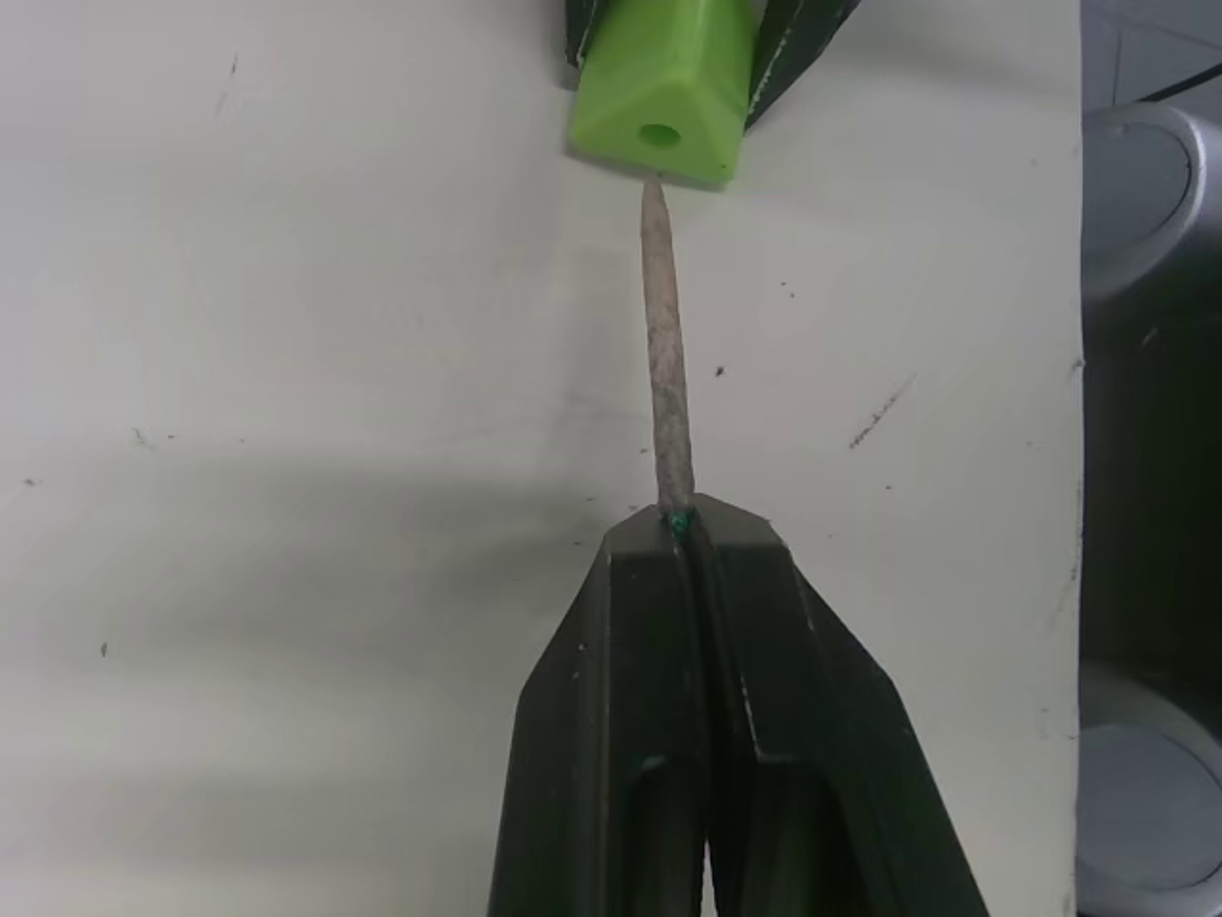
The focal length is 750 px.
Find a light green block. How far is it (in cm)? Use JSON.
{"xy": [663, 85], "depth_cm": 12.2}
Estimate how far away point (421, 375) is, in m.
0.13
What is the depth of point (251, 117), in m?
0.14
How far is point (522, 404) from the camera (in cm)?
13.5
